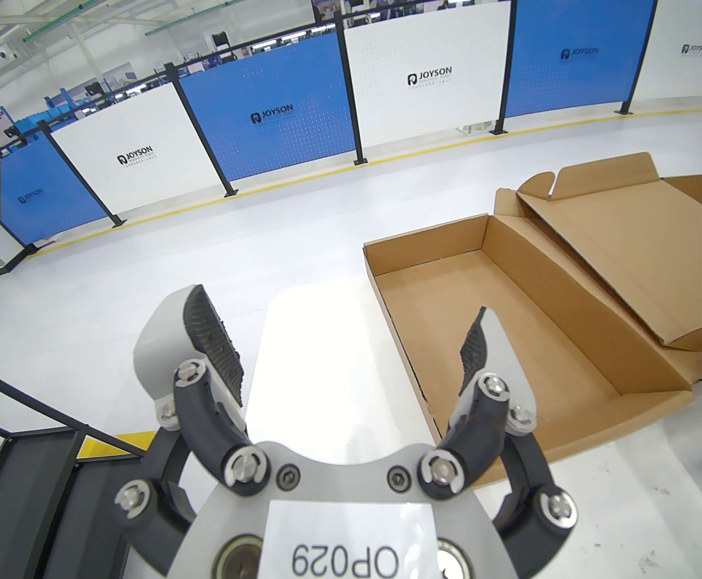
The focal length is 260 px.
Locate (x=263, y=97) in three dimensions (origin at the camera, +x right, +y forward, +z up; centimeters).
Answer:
(-64.6, 218.3, 168.3)

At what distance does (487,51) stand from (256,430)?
3.06m

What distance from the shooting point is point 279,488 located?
2.28 inches

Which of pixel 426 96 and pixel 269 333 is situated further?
pixel 426 96

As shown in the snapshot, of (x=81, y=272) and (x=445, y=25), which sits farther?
(x=81, y=272)

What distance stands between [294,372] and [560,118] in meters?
3.62

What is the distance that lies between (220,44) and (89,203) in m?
2.38

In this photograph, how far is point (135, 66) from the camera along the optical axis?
9.991ft

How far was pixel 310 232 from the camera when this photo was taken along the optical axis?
6.032ft

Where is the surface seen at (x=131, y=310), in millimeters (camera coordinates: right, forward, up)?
(-1311, 1613, -106)

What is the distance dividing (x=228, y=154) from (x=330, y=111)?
1.03 metres

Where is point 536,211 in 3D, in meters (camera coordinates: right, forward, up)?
(0.291, 0.373, 0.121)

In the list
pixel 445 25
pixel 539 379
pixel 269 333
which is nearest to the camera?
pixel 539 379

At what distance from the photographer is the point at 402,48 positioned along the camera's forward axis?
1988 mm

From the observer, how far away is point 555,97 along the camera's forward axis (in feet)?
7.42

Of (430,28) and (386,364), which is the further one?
(430,28)

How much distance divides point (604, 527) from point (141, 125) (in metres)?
3.26

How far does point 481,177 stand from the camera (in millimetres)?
1929

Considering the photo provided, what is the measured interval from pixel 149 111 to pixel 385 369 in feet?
9.78

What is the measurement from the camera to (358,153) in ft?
8.27

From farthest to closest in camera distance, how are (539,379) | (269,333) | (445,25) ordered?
(445,25) → (269,333) → (539,379)

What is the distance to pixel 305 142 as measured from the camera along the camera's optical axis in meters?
2.46

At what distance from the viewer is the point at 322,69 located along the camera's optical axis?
2.08m
